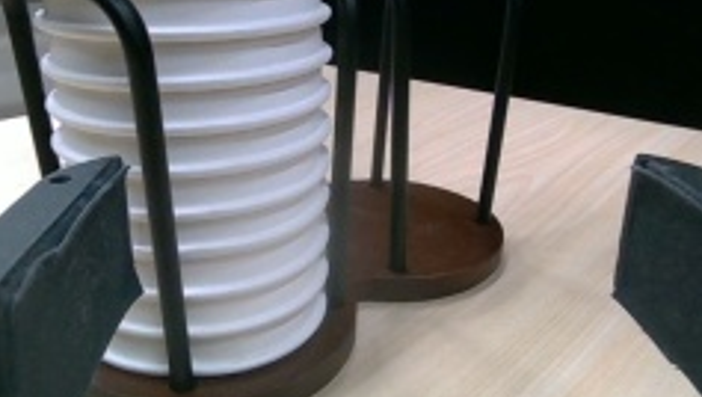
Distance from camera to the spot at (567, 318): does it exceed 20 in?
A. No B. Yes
A
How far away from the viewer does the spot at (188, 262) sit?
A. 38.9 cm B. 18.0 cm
B
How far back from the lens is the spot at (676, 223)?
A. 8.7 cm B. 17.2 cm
A
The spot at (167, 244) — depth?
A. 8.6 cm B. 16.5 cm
B
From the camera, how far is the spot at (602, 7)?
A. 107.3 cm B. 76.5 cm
A
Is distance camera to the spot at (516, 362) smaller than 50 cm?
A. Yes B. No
A
